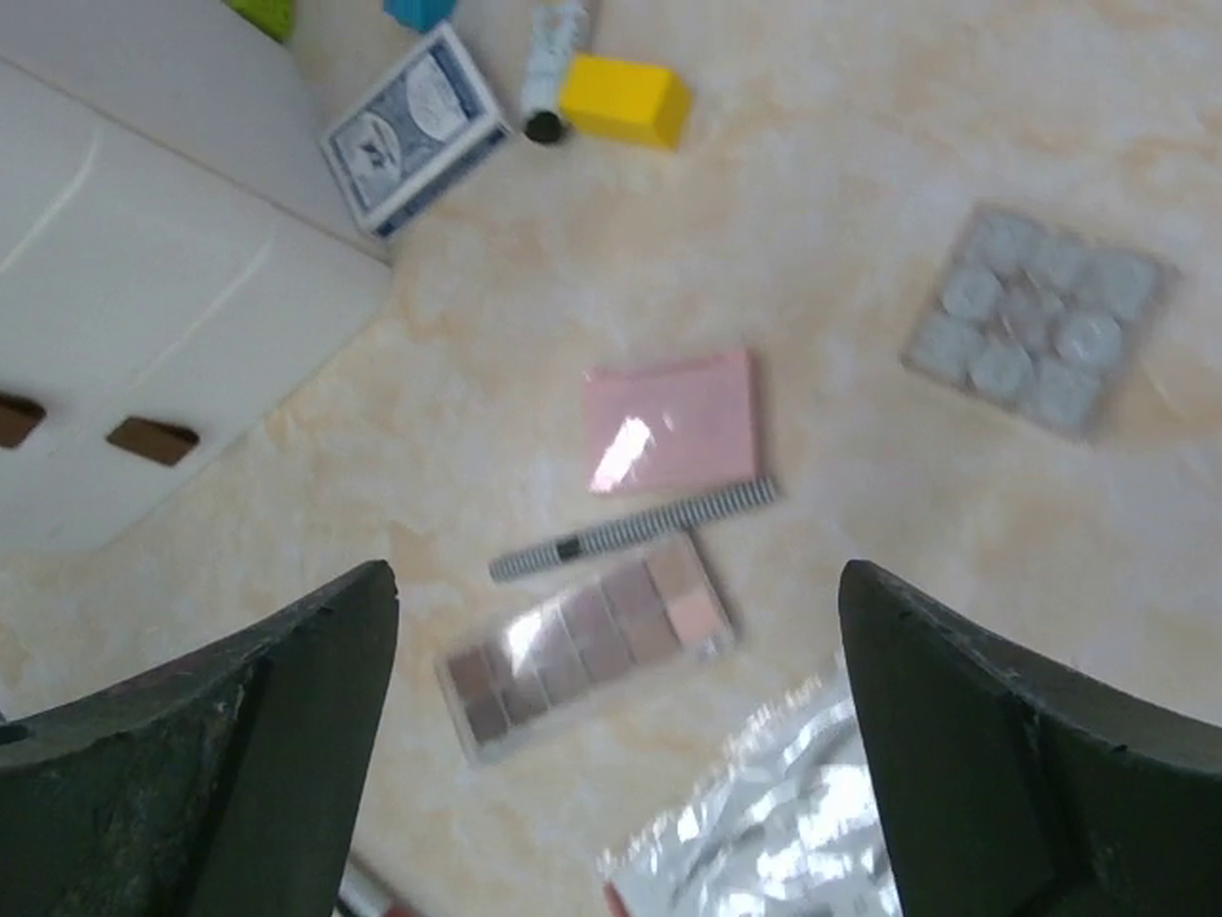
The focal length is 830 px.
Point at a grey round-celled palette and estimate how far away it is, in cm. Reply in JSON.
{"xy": [1037, 344], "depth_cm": 28.6}
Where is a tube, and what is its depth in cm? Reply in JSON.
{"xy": [552, 58], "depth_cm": 36.9}
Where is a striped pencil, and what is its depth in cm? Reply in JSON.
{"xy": [632, 530], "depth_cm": 34.1}
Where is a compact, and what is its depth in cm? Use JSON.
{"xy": [673, 421], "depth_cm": 33.4}
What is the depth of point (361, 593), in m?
0.127
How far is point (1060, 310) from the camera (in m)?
0.284
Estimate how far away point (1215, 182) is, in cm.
27.8
